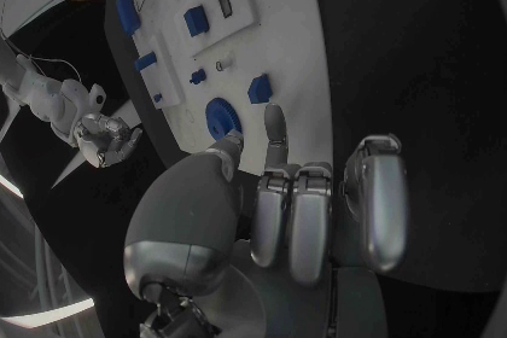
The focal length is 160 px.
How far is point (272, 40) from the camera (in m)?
0.125
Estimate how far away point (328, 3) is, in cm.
8.8
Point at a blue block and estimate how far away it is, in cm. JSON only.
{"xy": [197, 23], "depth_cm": 13.8}
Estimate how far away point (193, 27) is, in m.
0.138
